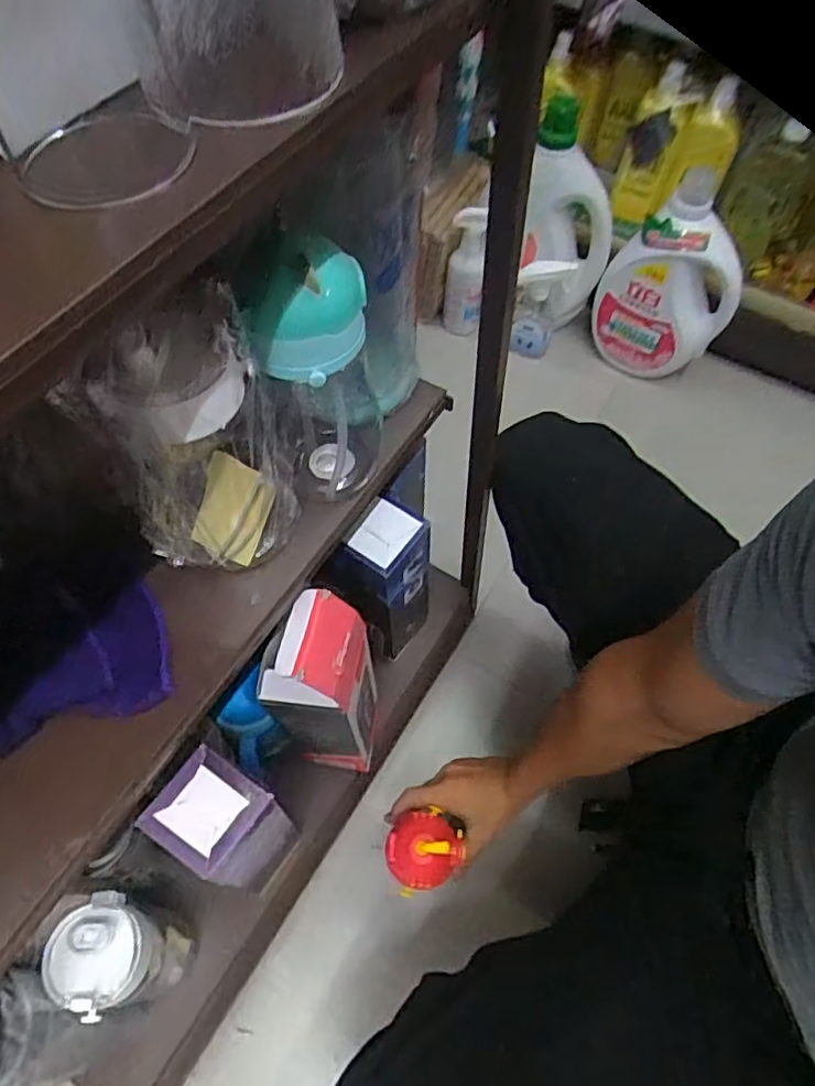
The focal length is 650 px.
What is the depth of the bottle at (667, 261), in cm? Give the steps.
Edges: (709, 169), (627, 375)
Real size ≈ 38.5 cm
Apparent size = √((709 − 627)² + (375 − 169)²) = 222 px
Depth = focal length × real size / apparent size = 650 × 38.5 / 222 = 112.7 cm
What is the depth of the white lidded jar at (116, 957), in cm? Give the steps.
Edges: (64, 912), (176, 984)
Real size ≈ 11.3 cm
Apparent size = √((176 − 64)² + (984 − 912)²) = 133 px
Depth = focal length × real size / apparent size = 650 × 11.3 / 133 = 55.2 cm
